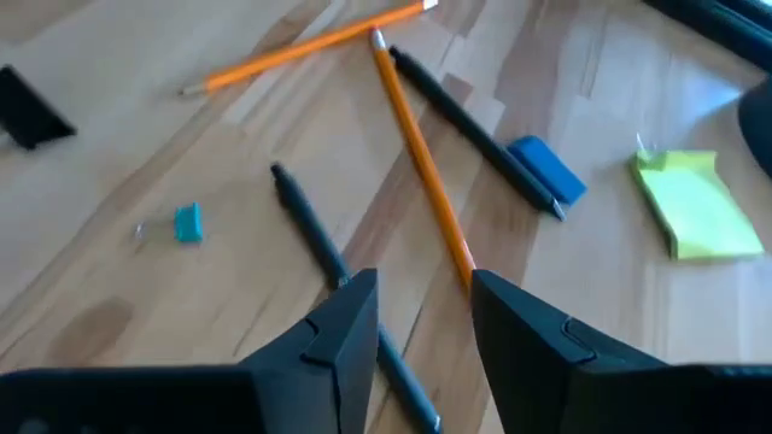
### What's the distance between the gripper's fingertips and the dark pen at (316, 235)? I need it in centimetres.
8.4 centimetres.

